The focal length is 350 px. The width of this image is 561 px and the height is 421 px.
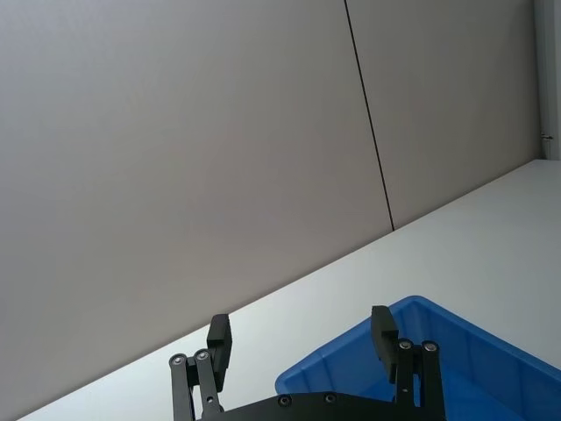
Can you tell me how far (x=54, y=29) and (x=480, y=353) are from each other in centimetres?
58.2

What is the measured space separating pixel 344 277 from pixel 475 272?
18.9 centimetres

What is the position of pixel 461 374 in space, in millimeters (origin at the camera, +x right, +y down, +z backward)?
(173, 163, -329)

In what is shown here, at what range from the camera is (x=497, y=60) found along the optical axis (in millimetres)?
695

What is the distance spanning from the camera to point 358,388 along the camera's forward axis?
0.339 metres

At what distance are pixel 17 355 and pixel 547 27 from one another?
107.4cm

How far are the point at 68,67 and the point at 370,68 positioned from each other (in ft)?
1.501

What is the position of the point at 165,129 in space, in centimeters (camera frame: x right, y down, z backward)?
(-16.6, -10.8, -48.9)

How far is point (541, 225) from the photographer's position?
0.542 m

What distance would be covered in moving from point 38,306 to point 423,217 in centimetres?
65.7

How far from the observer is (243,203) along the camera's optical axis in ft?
1.802

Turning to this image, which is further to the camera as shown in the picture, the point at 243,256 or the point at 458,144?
the point at 458,144

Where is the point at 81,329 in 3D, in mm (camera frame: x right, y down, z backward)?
(-283, 176, -485)

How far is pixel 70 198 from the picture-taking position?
1.497ft

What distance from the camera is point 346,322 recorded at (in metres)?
0.463

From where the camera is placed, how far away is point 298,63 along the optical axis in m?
0.547

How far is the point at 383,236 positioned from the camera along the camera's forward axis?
67.0 centimetres

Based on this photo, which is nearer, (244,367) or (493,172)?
(244,367)

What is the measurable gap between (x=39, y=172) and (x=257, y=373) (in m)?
0.374

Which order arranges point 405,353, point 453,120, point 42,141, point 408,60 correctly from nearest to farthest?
1. point 405,353
2. point 42,141
3. point 408,60
4. point 453,120

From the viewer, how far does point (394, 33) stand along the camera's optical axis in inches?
23.60

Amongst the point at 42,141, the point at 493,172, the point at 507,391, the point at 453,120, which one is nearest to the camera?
the point at 507,391

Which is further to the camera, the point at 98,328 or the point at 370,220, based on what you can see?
the point at 370,220
